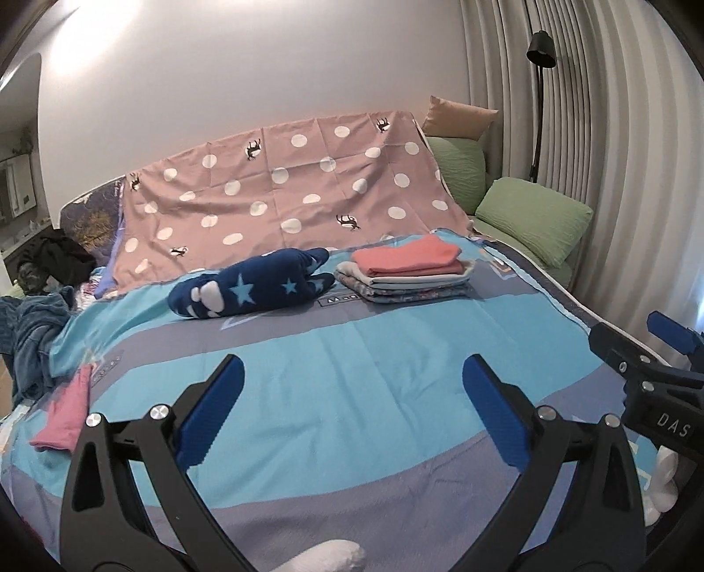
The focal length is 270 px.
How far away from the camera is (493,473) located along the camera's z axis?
19.5 centimetres

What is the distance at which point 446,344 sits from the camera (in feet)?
1.222

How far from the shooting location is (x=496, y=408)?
0.077 m

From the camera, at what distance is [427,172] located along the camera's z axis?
1104 mm

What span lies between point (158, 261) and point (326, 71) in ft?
3.654

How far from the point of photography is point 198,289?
48.4 cm

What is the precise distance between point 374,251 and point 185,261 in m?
0.597

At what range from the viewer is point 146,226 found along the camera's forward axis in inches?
33.97

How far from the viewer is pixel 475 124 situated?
1.135m

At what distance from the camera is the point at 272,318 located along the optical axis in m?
0.453

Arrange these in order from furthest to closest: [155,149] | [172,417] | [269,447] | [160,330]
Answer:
[155,149] > [160,330] > [269,447] > [172,417]

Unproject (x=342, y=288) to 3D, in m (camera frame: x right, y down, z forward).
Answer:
(-0.022, 0.020, 0.573)

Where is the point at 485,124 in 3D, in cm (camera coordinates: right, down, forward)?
(69.8, -81.7, 113.5)

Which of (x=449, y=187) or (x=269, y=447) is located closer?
(x=269, y=447)

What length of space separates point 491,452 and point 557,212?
3.085ft

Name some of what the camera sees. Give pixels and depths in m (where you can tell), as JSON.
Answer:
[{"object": "pink polka-dot sheet", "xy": [286, 198], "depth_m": 0.983}, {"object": "navy star-print garment", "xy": [251, 288], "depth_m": 0.462}, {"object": "black lamp", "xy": [540, 53]}, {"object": "tan pillow", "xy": [457, 116], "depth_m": 1.092}, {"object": "small pink garment", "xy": [66, 416]}]

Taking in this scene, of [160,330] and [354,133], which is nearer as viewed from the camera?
[160,330]

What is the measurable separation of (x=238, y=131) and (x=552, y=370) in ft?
4.447
